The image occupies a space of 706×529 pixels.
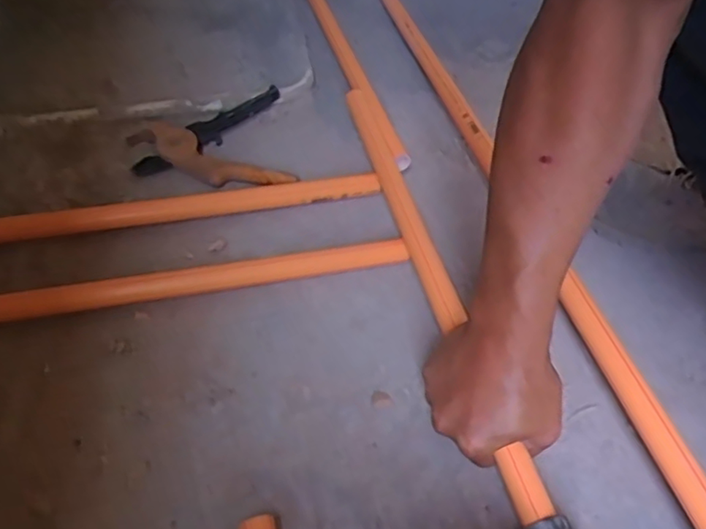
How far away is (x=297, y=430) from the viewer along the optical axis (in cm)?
47.1

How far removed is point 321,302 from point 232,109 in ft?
1.024

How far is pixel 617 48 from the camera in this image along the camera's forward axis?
12.84 inches

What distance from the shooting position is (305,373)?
505 millimetres

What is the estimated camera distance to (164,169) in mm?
657

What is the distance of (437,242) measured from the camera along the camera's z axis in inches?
23.77

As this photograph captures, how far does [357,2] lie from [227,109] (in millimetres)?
382

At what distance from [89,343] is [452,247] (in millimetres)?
362

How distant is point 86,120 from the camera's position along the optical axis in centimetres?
68.3

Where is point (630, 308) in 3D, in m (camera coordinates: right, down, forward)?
(0.281, 0.045, 0.577)

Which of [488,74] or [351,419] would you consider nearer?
[351,419]

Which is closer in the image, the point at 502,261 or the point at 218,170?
the point at 502,261

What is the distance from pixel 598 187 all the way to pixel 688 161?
0.207m

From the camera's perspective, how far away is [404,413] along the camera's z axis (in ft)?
1.606

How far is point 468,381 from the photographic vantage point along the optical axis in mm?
412

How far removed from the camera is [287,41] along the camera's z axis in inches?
33.95

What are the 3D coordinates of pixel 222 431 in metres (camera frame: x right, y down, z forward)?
(-0.108, 0.138, 0.469)

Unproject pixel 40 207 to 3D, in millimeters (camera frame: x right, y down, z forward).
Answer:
(-342, -63, 623)

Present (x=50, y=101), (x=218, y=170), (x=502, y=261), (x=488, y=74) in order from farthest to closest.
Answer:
1. (x=488, y=74)
2. (x=50, y=101)
3. (x=218, y=170)
4. (x=502, y=261)

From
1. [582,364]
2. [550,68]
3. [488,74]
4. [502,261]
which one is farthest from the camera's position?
[488,74]

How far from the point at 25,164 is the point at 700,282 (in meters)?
0.752

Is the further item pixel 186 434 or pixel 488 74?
pixel 488 74

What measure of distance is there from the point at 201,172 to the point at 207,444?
0.314m
